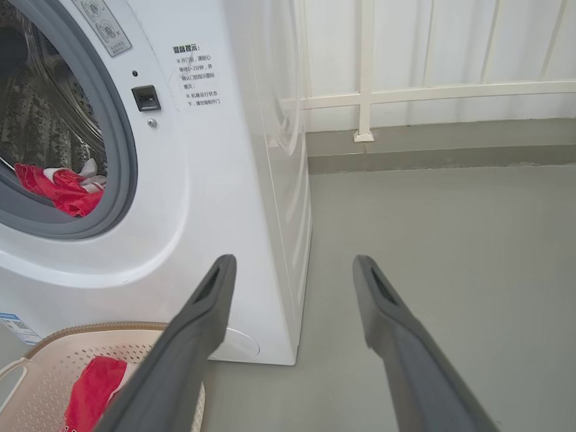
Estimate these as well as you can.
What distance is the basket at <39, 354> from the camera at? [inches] 18.0 inches
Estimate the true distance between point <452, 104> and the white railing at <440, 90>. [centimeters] 19.0 centimeters
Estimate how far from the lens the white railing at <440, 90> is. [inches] 44.4 inches
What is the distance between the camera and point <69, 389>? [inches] 19.6 inches
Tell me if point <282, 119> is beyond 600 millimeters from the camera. no
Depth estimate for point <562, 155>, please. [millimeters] 1018 millimeters
